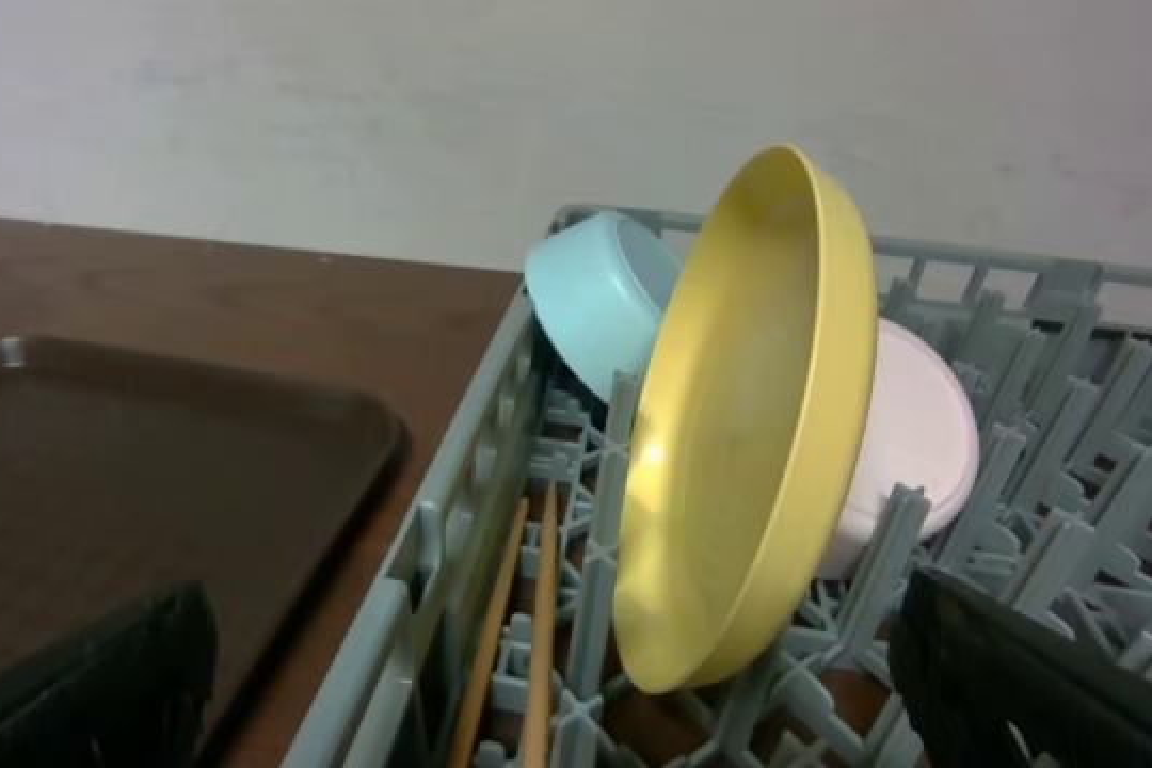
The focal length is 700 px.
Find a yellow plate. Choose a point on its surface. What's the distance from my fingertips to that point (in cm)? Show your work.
Where the fingertips would meet: at (540, 634), depth ~ 9.5 cm
Yellow plate: at (749, 425), depth ~ 26.1 cm
Forward = object depth - fingertip depth = 26.1 - 9.5 = 16.6 cm
Right of the fingertips ~ 7.9 cm
Down from the fingertips ~ -1.8 cm
Distance = sqrt(forward**2 + right**2 + down**2) = sqrt(16.6**2 + 7.9**2 + (-1.8)**2) = 18.5 cm
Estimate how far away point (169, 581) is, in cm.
30.3
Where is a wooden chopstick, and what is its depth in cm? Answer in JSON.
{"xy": [474, 694], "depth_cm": 24.9}
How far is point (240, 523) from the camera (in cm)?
33.5
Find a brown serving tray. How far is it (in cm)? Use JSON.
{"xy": [94, 476], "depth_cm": 35.5}
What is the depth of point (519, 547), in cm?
31.5
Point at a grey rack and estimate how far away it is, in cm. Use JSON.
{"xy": [1086, 536], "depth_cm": 23.6}
